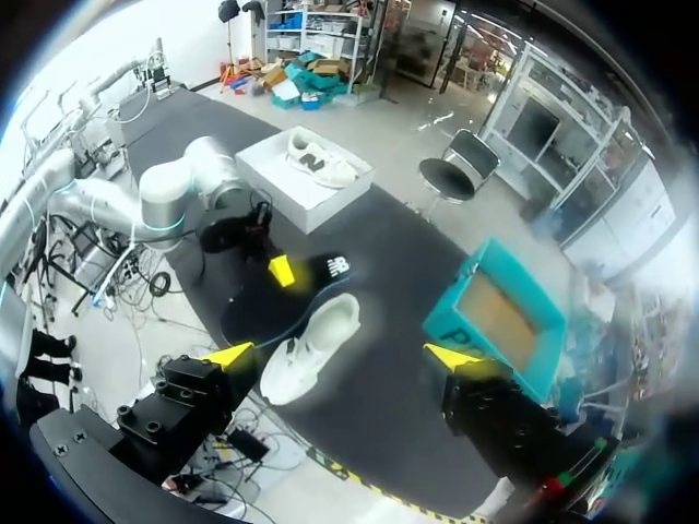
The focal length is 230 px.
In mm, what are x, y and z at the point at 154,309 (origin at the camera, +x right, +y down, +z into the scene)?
(-1291, 310, 1177)

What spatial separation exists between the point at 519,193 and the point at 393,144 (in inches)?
70.07

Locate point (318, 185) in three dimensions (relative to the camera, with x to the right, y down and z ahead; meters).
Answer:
(-0.081, -0.269, 0.749)

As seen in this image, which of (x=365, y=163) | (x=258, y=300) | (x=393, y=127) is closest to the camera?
(x=258, y=300)

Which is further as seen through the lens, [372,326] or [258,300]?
[372,326]

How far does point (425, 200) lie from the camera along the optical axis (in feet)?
6.23

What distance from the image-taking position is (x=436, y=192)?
115.4 cm

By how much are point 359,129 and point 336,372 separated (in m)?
2.63

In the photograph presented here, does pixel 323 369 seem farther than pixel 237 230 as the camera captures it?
Yes

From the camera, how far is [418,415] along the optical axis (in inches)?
17.78

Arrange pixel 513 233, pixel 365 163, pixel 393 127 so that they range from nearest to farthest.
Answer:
pixel 365 163
pixel 513 233
pixel 393 127

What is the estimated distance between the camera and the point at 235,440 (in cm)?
82.2

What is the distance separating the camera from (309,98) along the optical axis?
2.48 m

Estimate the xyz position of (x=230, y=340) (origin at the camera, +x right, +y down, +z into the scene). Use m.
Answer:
(-0.124, 0.085, 0.227)

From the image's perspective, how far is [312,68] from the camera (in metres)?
2.32

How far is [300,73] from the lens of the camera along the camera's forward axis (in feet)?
7.52

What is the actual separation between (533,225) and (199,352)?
126.19 inches

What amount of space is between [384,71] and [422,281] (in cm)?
380.5

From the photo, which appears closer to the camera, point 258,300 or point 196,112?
point 258,300

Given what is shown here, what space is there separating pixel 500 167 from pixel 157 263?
11.930 ft

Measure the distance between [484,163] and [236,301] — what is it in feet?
4.69

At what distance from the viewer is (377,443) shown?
16.27 inches

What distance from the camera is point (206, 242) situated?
289 millimetres
